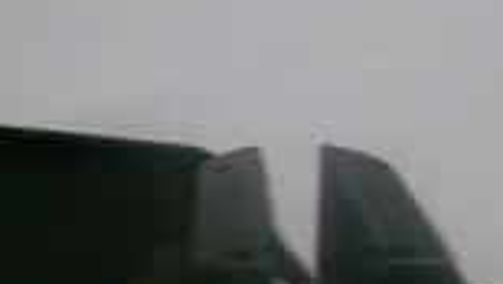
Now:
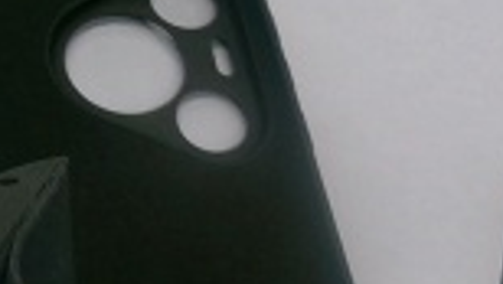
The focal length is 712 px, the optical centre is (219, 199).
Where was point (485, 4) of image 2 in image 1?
[173, 86]
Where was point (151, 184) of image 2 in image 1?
out of view
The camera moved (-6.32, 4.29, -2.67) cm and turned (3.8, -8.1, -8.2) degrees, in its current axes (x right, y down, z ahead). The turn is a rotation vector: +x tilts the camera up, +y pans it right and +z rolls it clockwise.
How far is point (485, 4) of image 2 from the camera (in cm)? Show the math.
Same point in image 1: (173, 86)
Lens distortion: small
Without the rotation = (173, 86) rotated by (-3.8, 8.1, 8.2) degrees = (287, 136)
Parallax in x = 287 - 485 = -198 px
Pixels from centre = 287 - 219 = 68 px
Depth = (focal length * move right - pixels from centre * move ahead) / parallax = (712 * (-6.32) - 68 * (-2.67)) / (-198) = (-4499.84 - (-181.56)) / (-198) = -4318.28 / (-198) = 21.8 cm
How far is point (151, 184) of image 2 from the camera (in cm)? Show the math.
Same point in image 1: out of view, so can't triangulate
Depth: about 16.2 cm
